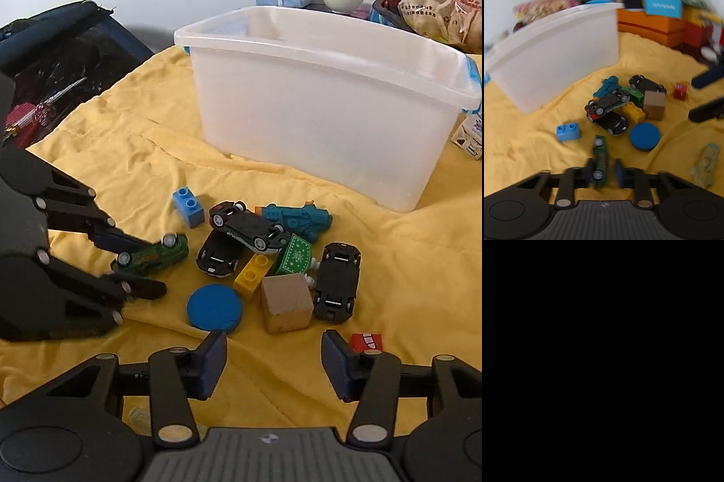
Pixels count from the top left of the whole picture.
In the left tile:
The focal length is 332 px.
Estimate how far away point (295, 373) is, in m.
0.206
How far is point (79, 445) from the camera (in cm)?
4.5
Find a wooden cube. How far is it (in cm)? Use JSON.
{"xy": [286, 303], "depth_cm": 21.1}
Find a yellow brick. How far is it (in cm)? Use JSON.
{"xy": [252, 274], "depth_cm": 23.3}
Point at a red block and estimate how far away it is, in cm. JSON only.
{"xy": [366, 341], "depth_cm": 20.2}
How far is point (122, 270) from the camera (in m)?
0.229
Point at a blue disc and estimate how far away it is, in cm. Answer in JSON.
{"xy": [215, 308], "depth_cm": 22.7}
